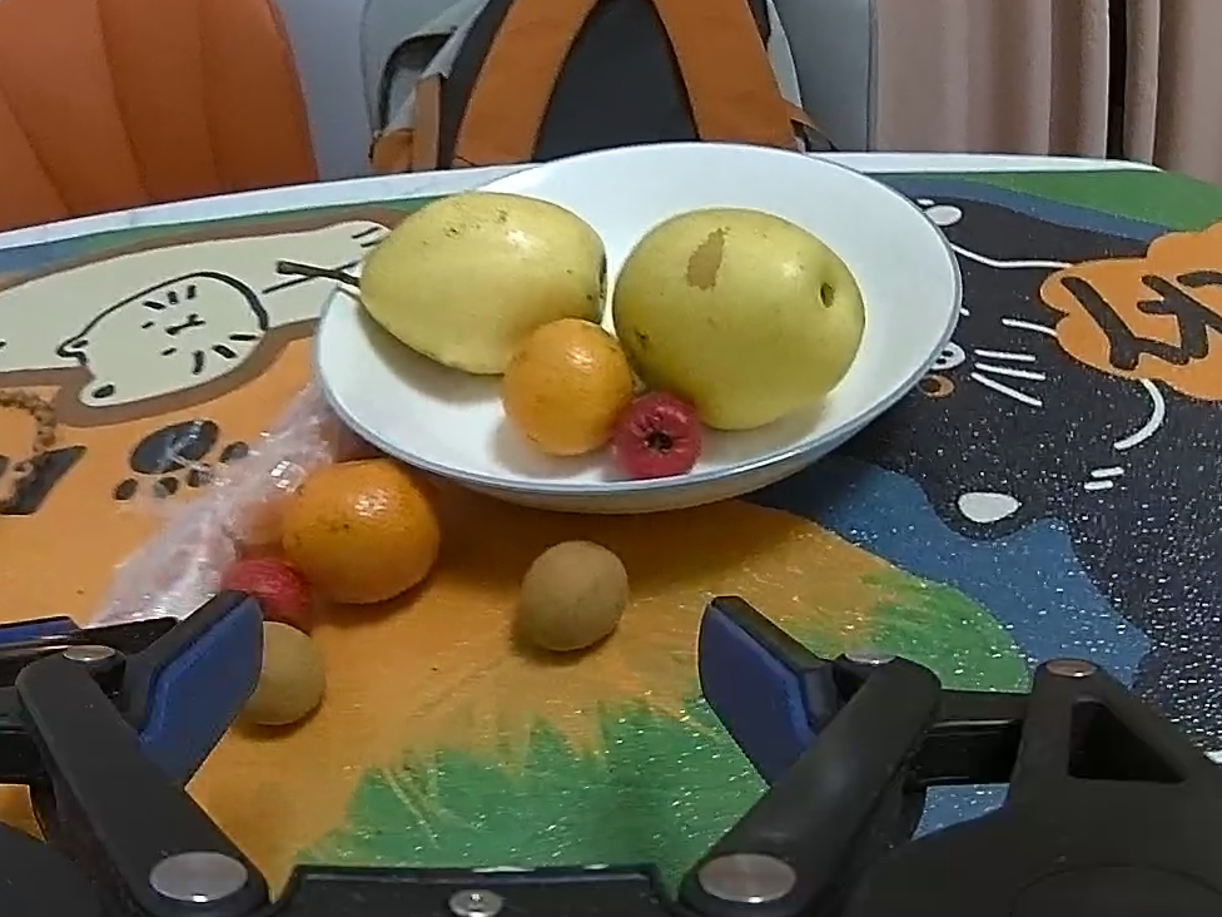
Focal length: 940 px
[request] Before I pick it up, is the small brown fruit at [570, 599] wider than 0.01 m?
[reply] yes
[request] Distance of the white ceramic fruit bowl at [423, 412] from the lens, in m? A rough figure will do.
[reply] 0.30
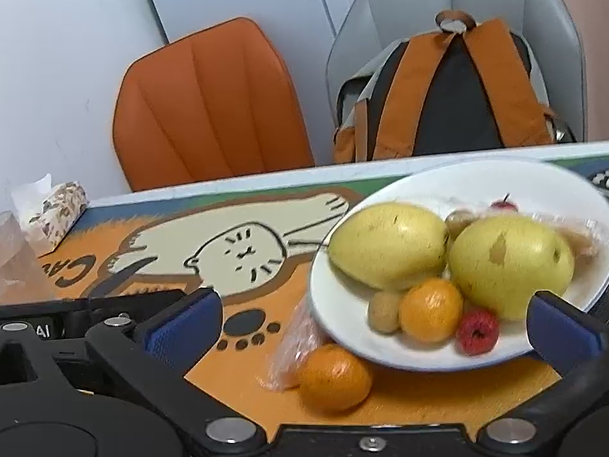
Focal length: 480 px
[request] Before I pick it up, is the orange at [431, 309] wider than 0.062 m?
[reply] no
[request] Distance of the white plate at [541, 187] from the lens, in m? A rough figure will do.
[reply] 0.34
